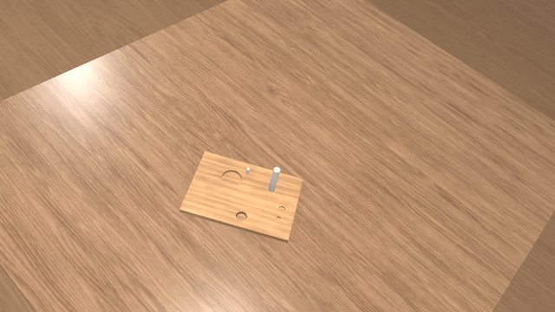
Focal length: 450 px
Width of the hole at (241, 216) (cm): 1.8
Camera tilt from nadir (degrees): 39
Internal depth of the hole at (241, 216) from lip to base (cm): 0.7
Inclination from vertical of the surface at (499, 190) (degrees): 90
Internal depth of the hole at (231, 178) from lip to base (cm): 0.5
